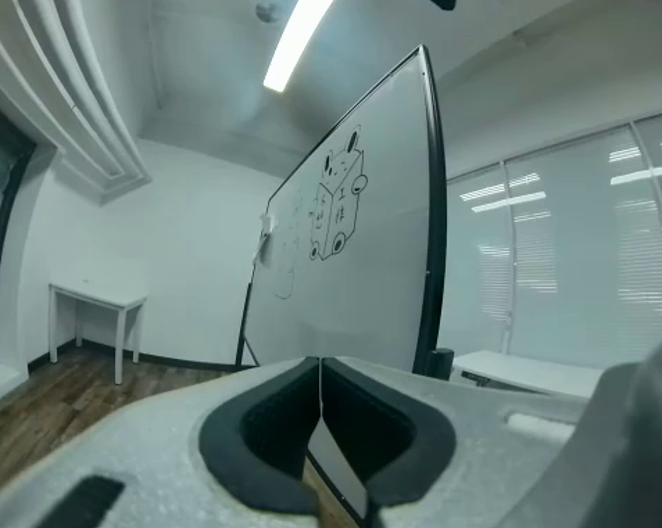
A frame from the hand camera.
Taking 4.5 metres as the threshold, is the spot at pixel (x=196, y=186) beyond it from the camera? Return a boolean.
false
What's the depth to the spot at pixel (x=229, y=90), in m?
2.031 metres
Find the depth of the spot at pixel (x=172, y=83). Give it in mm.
1734 millimetres
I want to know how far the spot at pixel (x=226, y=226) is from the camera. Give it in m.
2.295 metres
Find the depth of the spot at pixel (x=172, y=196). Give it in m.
1.990 metres
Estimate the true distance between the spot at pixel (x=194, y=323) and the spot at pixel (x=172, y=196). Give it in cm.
150.5 centimetres
